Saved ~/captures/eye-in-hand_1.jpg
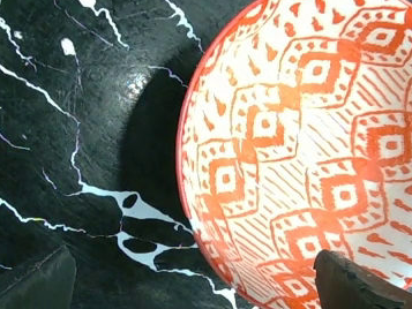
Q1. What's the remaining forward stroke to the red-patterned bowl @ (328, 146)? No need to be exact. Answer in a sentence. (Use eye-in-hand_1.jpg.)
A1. In the gripper's forward direction, the gap from the tips to the red-patterned bowl @ (328, 146) measures 69 mm.

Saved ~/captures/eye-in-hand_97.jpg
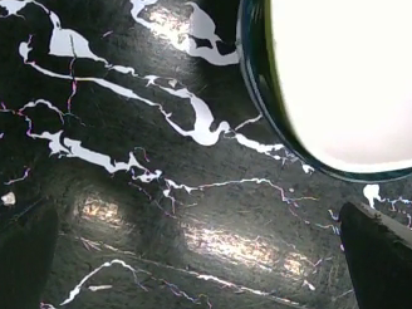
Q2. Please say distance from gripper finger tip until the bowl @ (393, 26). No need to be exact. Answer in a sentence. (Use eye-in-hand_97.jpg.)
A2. The bowl @ (393, 26) sits 102 mm from the gripper's fingertips.

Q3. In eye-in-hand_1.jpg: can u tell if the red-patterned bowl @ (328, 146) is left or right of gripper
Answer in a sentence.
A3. To reach the red-patterned bowl @ (328, 146), the hand has to go right.

